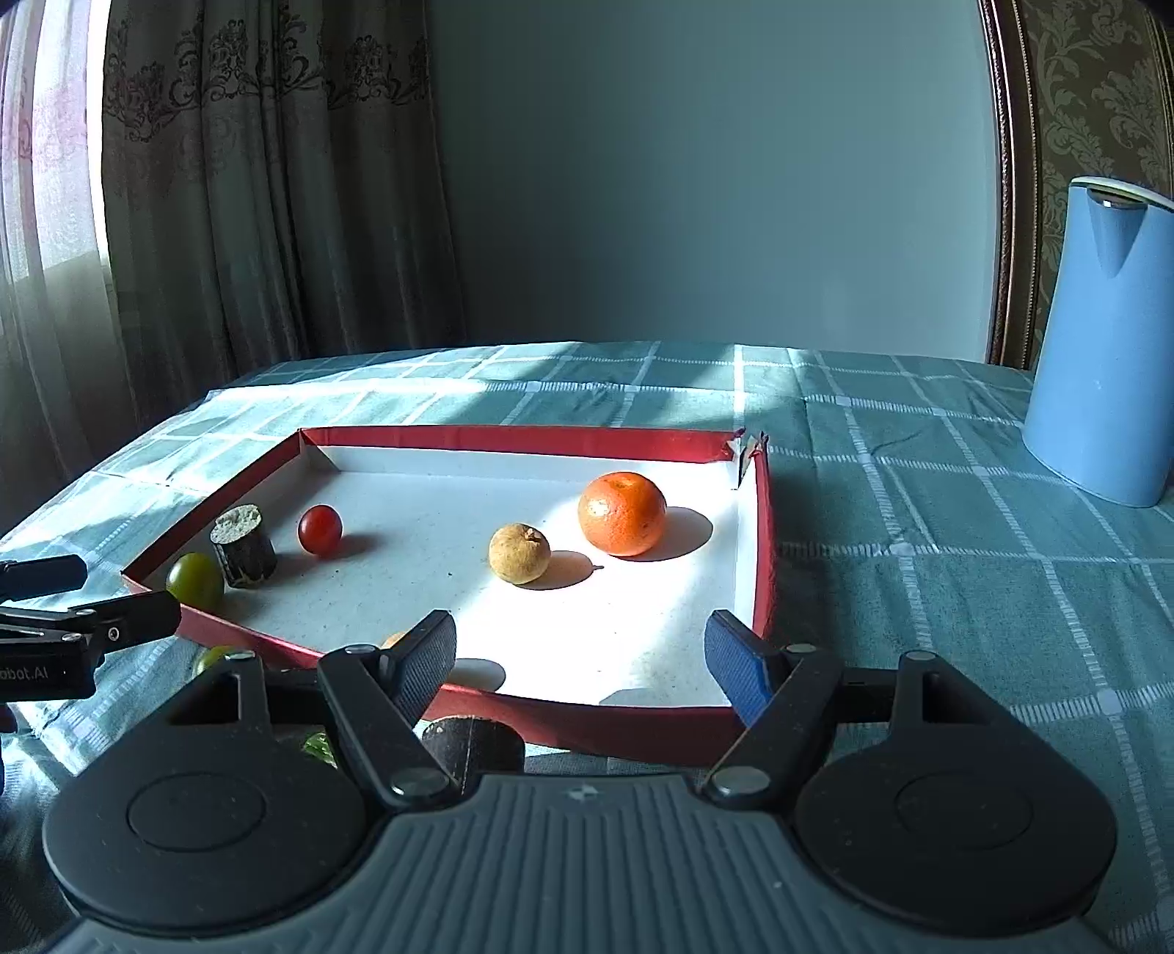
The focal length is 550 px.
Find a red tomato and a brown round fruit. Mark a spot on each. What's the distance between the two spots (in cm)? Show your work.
Red tomato: at (320, 528), depth ≈ 27.9 cm
Brown round fruit: at (519, 551), depth ≈ 24.7 cm
Offset in the image plane ≈ 11.7 cm
Depth offset = 27.9 - 24.7 = 3.2 cm
Straight-line distance = sqrt(offset in the image plane^2 + depth offset^2) = sqrt(11.7^2 + 3.2^2) = 12.1 cm
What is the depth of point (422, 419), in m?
0.458
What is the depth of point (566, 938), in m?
0.035
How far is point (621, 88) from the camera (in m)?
0.914
